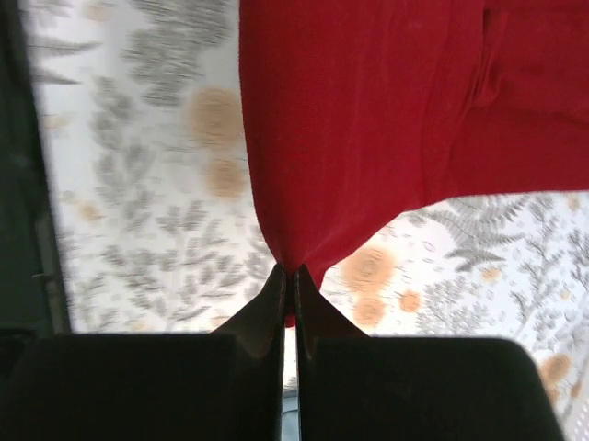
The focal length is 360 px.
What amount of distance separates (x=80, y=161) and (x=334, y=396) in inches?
10.28

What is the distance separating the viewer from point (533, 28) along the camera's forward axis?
9.86 inches

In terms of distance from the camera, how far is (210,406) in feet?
0.102

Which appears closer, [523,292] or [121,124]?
[121,124]

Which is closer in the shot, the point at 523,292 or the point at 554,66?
the point at 554,66

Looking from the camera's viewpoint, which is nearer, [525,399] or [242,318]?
[525,399]

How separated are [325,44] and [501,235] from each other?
23.5 cm

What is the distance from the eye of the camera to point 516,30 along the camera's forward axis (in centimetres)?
24.9

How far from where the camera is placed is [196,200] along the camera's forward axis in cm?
26.2

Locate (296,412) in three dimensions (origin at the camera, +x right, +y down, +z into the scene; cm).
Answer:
(0.0, 3.2, 6.1)

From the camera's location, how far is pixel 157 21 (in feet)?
0.728

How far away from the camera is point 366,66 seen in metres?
0.217

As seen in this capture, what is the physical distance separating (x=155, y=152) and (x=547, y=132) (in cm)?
29.5

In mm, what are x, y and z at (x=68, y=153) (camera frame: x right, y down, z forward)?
(-150, -47, 237)

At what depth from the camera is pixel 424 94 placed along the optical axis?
0.804 ft

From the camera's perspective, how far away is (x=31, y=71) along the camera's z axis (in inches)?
8.61

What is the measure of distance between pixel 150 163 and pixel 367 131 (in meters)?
0.148

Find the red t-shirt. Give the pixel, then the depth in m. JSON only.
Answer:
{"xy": [368, 110], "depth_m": 0.228}
